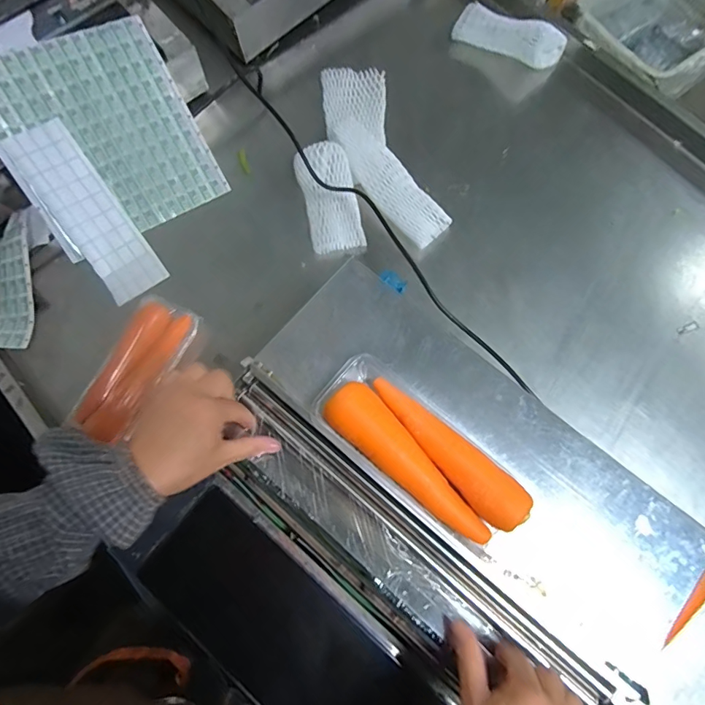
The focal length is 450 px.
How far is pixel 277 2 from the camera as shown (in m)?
0.779

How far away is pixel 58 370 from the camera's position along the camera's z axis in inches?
26.19

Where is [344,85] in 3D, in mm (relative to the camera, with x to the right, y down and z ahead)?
(-13, -471, 801)

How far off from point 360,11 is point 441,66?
19.0cm

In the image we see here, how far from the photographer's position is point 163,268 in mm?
726

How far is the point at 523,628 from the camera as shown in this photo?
433mm

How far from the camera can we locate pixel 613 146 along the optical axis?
0.794 m

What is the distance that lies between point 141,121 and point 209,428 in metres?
0.567

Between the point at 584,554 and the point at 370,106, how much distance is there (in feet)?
2.475

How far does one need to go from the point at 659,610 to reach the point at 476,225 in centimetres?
56.7

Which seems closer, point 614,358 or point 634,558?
point 634,558

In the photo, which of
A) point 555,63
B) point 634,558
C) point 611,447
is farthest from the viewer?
point 555,63

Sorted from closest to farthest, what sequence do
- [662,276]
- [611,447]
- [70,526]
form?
[70,526], [611,447], [662,276]

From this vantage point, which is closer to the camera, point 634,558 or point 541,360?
point 634,558

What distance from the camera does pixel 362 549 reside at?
1.446 ft

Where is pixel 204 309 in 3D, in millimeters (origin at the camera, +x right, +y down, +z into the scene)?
(-230, -66, 701)

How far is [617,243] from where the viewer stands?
2.381ft

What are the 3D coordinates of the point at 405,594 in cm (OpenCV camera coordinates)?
(5.1, 23.4, 42.8)

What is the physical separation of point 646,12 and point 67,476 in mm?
2340

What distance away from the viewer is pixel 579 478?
0.466 meters

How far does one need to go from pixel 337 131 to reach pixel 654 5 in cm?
177.1

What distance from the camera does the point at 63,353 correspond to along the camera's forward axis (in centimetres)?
68.0

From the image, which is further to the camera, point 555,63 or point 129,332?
point 555,63
